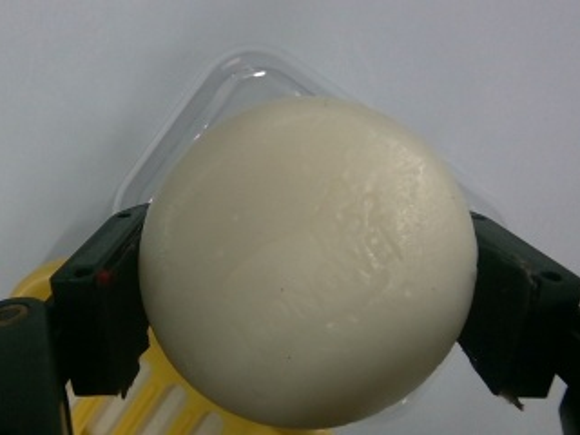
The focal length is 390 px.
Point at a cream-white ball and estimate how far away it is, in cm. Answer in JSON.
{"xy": [309, 254], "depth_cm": 6.8}
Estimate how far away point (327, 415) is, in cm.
6.9
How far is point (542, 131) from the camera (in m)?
0.155
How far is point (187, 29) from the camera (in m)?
0.167
